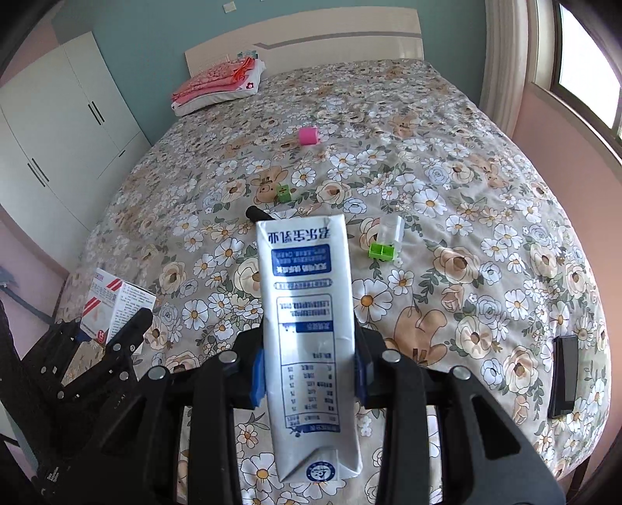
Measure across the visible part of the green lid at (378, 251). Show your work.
True span ~ 4.9 cm
Endpoints: (368, 250), (395, 253)
Span in pixels = sqrt((395 - 368)**2 + (253 - 250)**2) = 27 px
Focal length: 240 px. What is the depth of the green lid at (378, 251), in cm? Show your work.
Depth = focal length * true span / span in pixels = 240 * 4.9 / 27 = 43.6 cm
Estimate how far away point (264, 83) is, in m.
1.30
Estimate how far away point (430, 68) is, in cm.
105.6
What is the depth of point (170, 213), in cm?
65.9
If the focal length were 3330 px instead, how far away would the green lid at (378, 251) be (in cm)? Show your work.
Depth = focal length * true span / span in pixels = 3330 * 4.9 / 27 = 604.3 cm
